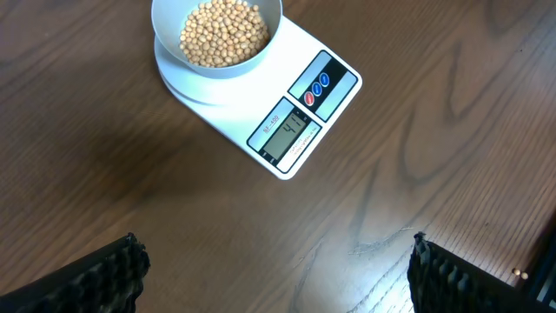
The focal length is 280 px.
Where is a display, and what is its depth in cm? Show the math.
Position in the image: (284, 136)
Edge pixels: (270, 154), (299, 118)
Size in the image = √((299 - 270)² + (154 - 118)²) = 46 px
Real size ≈ 5.1 cm
Depth = focal length · real size / size in the image = 280 · 5.1 / 46 = 31.0 cm
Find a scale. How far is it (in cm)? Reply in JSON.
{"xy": [273, 108], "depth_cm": 30.8}
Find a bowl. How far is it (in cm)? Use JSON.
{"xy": [167, 21], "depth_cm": 27.1}
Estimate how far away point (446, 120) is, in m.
0.339
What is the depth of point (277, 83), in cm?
31.2
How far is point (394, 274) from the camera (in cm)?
30.3
